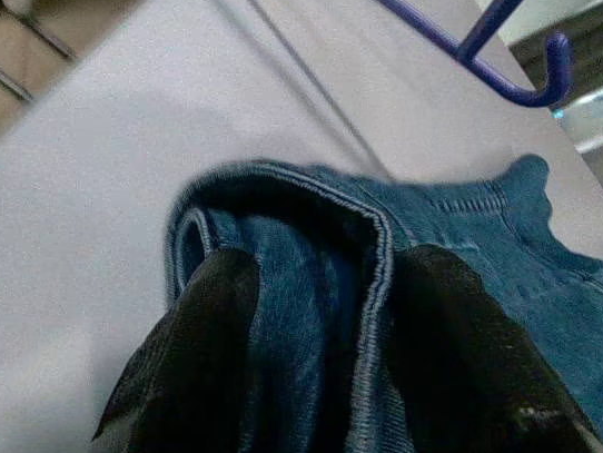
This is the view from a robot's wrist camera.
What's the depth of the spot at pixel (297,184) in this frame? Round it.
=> 12 centimeters
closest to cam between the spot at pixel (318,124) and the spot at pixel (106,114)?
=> the spot at pixel (106,114)
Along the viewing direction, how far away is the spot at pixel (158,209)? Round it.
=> 14 centimeters
